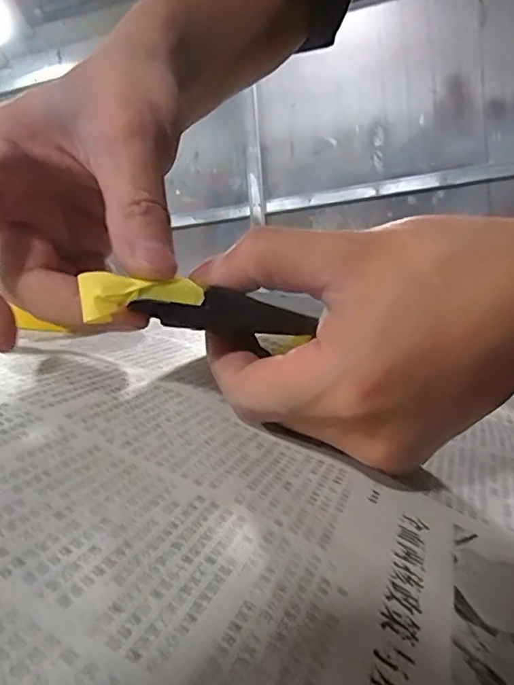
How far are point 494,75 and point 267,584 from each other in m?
2.521

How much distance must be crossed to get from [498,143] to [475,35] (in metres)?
0.434

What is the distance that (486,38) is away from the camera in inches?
84.62

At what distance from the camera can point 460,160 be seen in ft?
7.338

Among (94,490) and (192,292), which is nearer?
(94,490)

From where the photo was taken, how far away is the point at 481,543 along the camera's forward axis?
0.162 metres

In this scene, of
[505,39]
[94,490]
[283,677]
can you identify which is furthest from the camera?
[505,39]

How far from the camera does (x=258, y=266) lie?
0.183 metres

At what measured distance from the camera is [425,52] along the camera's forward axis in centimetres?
225.0

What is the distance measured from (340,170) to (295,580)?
2439 millimetres

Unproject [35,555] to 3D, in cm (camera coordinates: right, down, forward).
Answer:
(-4.2, 4.0, 10.2)

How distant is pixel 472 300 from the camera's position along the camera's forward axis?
0.161 meters

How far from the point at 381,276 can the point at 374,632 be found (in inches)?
3.90

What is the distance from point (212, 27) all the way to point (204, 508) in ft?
0.787

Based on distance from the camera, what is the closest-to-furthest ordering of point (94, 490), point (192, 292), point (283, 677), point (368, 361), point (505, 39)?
point (283, 677), point (94, 490), point (368, 361), point (192, 292), point (505, 39)

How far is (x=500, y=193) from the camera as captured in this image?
2200mm

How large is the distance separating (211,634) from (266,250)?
0.393ft

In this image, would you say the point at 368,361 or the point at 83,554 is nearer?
the point at 83,554

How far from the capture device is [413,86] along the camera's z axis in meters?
2.280

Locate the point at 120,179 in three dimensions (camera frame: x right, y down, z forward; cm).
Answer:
(-4.7, -5.6, 18.8)

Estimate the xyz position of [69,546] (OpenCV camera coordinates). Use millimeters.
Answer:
(-37, 40, 107)

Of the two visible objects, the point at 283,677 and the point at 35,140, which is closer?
the point at 283,677

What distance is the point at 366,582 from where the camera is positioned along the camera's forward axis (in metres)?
0.125
